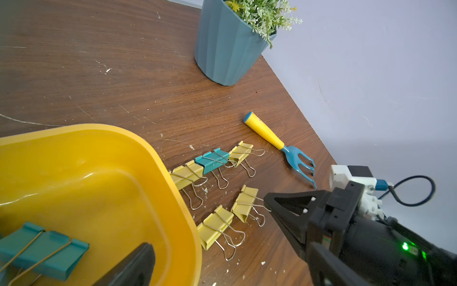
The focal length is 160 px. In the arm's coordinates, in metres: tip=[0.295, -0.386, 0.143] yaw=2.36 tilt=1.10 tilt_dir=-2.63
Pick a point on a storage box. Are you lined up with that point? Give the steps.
Storage box: pixel (99, 133)
Going straight down, the gripper lands at: (198, 251)
Offset right in the image ≈ -0.099 m
Offset up in the image ≈ 0.082 m
Image right, in the arm's axes = (cos(yaw), sin(yaw)) = (cos(2.36), sin(2.36)) = (-0.710, 0.704)
Image up, in the arm's axes = (-sin(yaw), cos(yaw)) = (-0.704, -0.710)
Move = offset right · image right + offset up · image up = -0.099 · (-0.710, 0.704) + 0.082 · (-0.704, -0.710) = (0.013, -0.128) m
Target = tip + move = (0.295, -0.386) + (0.013, -0.128) = (0.308, -0.514) m
Length of the move = √(0.013² + (-0.128)²) = 0.129 m
Lined up (within 0.02 m)? 0.129 ≥ 0.02, so no
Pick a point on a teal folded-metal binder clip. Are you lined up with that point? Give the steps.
Teal folded-metal binder clip: pixel (42, 249)
Going straight down, the gripper lands at: (198, 251)
Offset right in the image ≈ -0.114 m
Offset up in the image ≈ 0.000 m
Image right, in the arm's axes = (cos(yaw), sin(yaw)) = (cos(2.36), sin(2.36)) = (-0.710, 0.704)
Image up, in the arm's axes = (-sin(yaw), cos(yaw)) = (-0.704, -0.710)
Move = offset right · image right + offset up · image up = -0.114 · (-0.710, 0.704) + 0.000 · (-0.704, -0.710) = (0.081, -0.080) m
Target = tip + move = (0.295, -0.386) + (0.081, -0.080) = (0.376, -0.466) m
Length of the move = √(0.081² + (-0.080)²) = 0.114 m
Lined up (within 0.02 m)? 0.114 ≥ 0.02, so no
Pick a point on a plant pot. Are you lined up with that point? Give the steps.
Plant pot: pixel (222, 54)
Going straight down, the gripper lands at: (198, 251)
Offset right in the image ≈ 0.010 m
Offset up in the image ≈ 0.281 m
Image right, in the arm's axes = (cos(yaw), sin(yaw)) = (cos(2.36), sin(2.36)) = (-0.710, 0.704)
Image up, in the arm's axes = (-sin(yaw), cos(yaw)) = (-0.704, -0.710)
Move = offset right · image right + offset up · image up = 0.010 · (-0.710, 0.704) + 0.281 · (-0.704, -0.710) = (-0.205, -0.192) m
Target = tip + move = (0.295, -0.386) + (-0.205, -0.192) = (0.090, -0.578) m
Length of the move = √((-0.205)² + (-0.192)²) = 0.281 m
Lined up (within 0.02 m)? 0.281 ≥ 0.02, so no
